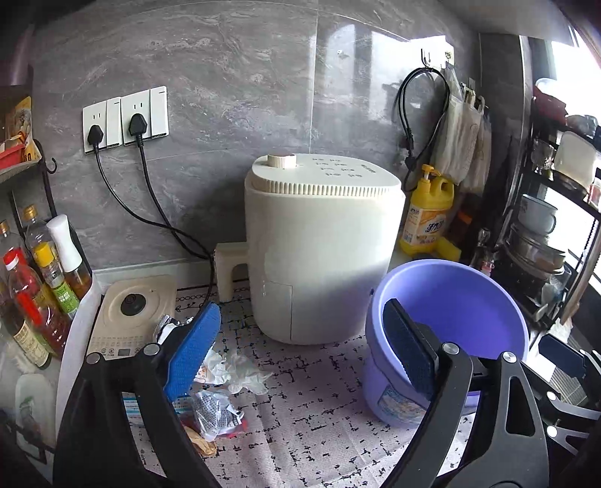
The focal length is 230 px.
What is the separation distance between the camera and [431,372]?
0.062 m

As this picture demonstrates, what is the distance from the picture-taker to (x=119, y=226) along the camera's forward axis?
1.159ft

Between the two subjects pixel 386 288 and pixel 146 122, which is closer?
pixel 386 288

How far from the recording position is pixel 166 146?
0.326 meters

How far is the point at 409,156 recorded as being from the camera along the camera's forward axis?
1.537ft

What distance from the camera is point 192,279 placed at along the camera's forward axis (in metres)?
0.441

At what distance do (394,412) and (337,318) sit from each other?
0.155 metres

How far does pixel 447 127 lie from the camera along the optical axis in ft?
1.412

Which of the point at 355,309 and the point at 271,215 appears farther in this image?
the point at 355,309

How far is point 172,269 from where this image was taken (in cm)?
42.3

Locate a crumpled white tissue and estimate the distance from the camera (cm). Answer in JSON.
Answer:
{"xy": [233, 370], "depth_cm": 27.2}

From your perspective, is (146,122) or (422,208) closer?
(146,122)

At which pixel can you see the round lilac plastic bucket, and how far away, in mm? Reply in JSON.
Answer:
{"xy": [451, 300], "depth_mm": 263}

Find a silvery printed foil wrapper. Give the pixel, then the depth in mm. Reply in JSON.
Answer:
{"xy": [216, 413], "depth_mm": 171}

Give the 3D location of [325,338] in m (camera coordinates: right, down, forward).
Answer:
(0.039, 0.150, 0.329)

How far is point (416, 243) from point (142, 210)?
630 mm

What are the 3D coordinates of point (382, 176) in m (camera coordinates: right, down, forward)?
(0.104, -0.081, 0.272)

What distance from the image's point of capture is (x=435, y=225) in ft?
1.751

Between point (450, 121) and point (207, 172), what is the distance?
0.560m

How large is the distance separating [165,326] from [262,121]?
36.6 centimetres
